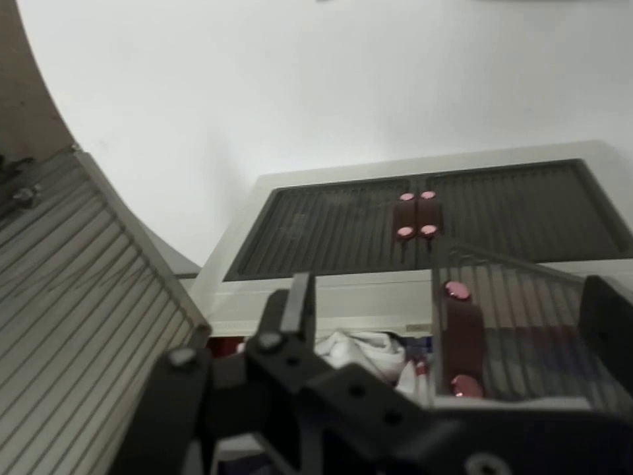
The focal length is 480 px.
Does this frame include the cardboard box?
no

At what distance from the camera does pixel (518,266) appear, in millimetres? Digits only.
412

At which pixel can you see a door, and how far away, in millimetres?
(525,316), 378 millimeters

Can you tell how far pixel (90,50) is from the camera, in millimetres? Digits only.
666

